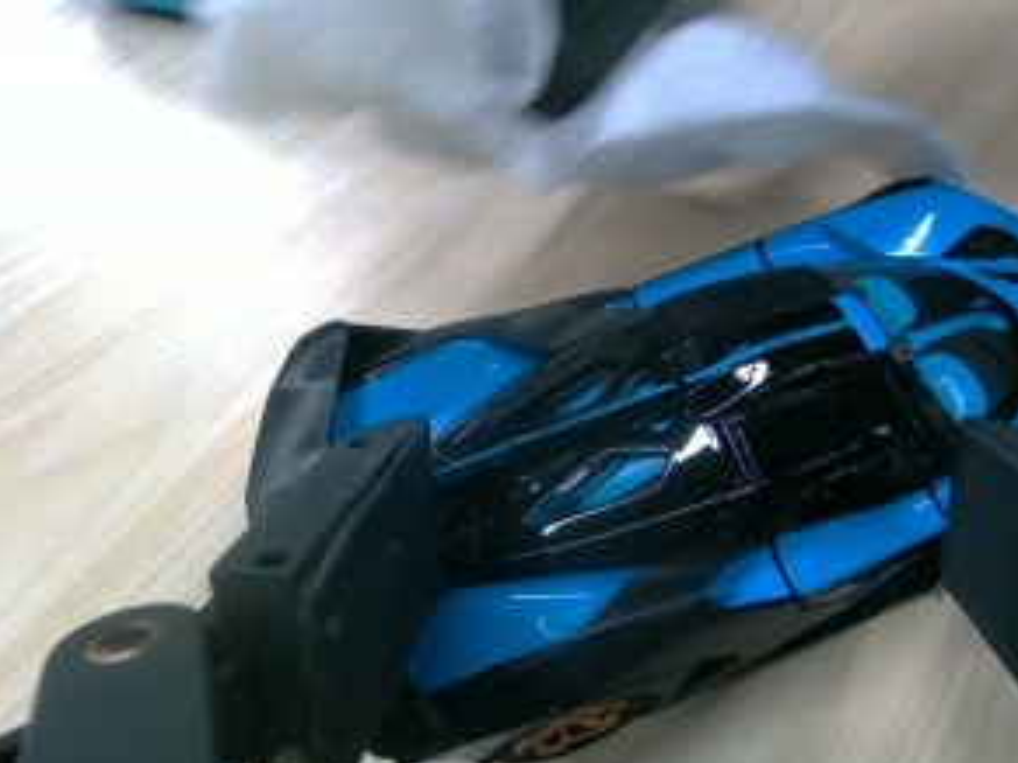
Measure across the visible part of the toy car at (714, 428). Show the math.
Real size: about 5.7 cm
Endpoints: (651, 283), (808, 642)
Size in the image = sqrt((808 - 651)^2 + (642 - 283)^2) = 392 px
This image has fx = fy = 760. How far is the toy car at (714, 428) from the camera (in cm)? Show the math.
Distance from the camera = focal length * real size / size in the image = 760 * 5.7 / 392 = 11.1 cm
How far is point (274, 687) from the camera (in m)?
0.061
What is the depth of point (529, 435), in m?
0.095
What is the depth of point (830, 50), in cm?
20.7
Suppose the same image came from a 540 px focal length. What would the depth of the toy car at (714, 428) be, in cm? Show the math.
Distance from the camera = focal length * real size / size in the image = 540 * 5.7 / 392 = 7.9 cm
